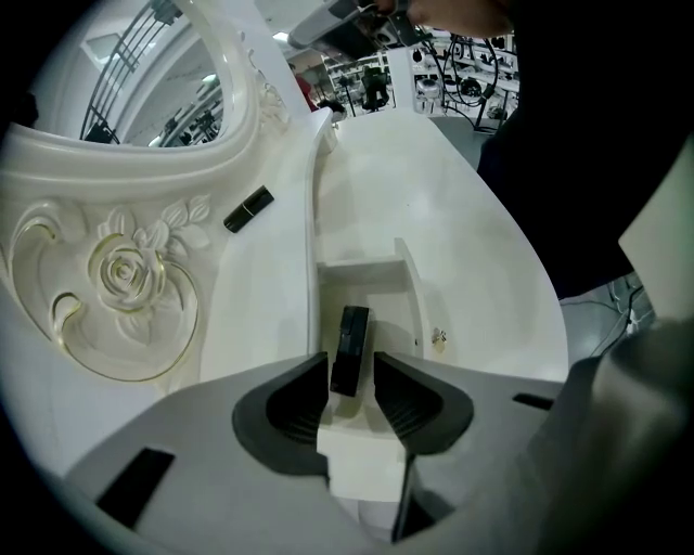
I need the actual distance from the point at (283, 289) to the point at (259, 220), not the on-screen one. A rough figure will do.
I get 11 centimeters.
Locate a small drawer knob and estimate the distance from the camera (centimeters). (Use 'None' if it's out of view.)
(438, 338), 12 centimeters
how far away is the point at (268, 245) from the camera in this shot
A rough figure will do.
I'd say 17 centimeters.
